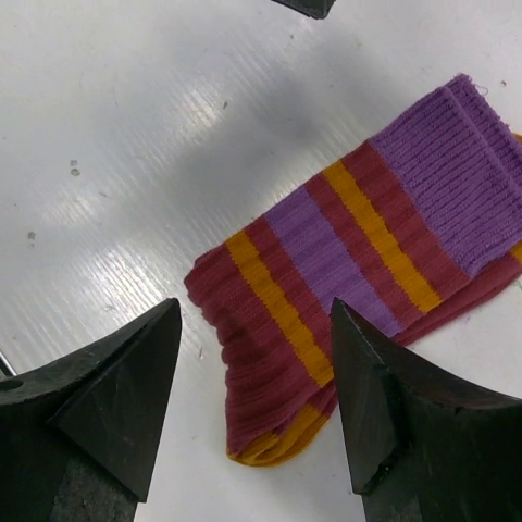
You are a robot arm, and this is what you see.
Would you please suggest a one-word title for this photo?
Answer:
Knitwear
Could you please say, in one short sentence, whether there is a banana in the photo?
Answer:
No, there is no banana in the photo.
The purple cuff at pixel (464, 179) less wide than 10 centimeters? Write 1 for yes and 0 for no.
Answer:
1
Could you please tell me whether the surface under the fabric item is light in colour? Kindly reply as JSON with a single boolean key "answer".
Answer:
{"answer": true}
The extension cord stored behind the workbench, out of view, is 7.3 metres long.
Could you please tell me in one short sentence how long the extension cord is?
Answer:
The extension cord is 7.3 metres long.
